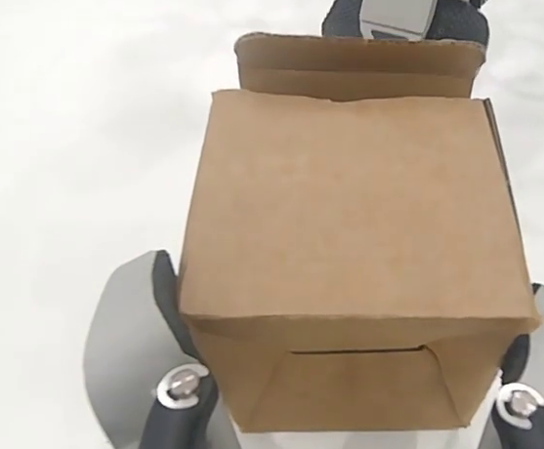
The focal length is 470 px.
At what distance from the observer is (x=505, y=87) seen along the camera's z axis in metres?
0.278

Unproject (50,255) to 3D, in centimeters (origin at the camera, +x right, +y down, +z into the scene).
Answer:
(-9.3, 1.4, 21.7)

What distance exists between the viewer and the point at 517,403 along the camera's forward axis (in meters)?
0.077

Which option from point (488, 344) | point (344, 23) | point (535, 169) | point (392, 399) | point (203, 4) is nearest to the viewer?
point (488, 344)

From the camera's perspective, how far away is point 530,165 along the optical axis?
0.235m

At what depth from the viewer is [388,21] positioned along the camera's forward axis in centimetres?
15.0

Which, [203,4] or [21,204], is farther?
[203,4]

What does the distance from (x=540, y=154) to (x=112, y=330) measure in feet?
0.770

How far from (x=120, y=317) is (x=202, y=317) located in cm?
1.6

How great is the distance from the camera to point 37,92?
0.292 metres

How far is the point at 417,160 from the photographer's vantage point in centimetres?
11.9

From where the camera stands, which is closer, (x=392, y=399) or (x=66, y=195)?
(x=392, y=399)

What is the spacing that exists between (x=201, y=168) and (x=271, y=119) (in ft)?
0.081

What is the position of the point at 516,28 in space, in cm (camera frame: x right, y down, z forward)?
(17.1, -14.0, 32.1)

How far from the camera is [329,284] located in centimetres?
10.0

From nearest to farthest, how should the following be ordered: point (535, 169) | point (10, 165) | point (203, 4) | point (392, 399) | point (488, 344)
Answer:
point (488, 344) → point (392, 399) → point (535, 169) → point (10, 165) → point (203, 4)

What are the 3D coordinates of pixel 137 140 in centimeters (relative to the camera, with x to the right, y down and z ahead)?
(-6.7, -4.2, 26.1)

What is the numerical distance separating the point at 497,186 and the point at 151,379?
0.091m

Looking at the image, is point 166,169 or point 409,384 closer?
point 409,384

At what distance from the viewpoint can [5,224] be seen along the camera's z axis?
0.230 m

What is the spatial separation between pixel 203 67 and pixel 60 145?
9.2cm

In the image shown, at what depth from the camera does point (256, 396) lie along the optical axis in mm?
130
